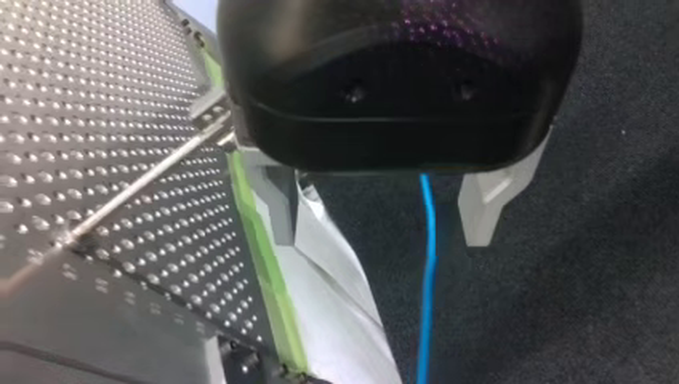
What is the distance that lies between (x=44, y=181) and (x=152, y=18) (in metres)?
0.48

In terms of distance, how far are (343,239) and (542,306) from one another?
1.296 feet

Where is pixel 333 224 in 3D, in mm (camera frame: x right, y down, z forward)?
(-22, 35, 968)

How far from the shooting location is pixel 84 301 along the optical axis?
10.23 inches

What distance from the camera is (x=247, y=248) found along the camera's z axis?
1.599 feet

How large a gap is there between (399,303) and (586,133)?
1.373 feet

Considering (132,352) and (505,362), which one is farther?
(505,362)

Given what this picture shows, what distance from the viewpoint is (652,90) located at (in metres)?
0.77

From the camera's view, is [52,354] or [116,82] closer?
[52,354]

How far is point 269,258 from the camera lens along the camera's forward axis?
52.3cm

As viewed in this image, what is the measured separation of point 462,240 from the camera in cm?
84.3

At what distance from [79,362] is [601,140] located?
2.591 feet

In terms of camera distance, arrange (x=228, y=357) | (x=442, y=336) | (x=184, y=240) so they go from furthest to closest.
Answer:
1. (x=442, y=336)
2. (x=184, y=240)
3. (x=228, y=357)

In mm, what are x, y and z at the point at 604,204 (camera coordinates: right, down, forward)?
(381, -5, 718)

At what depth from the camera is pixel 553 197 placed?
78.3 centimetres

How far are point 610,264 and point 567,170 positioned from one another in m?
0.19

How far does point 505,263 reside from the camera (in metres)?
0.77

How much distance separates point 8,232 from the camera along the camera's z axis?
0.799ft

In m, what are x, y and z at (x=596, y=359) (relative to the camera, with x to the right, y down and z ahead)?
(0.313, 0.190, 0.609)

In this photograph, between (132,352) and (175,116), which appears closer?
(132,352)

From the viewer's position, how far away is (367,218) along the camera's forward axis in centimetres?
95.1

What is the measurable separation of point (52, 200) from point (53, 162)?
3.5 centimetres

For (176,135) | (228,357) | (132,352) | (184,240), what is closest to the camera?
(132,352)
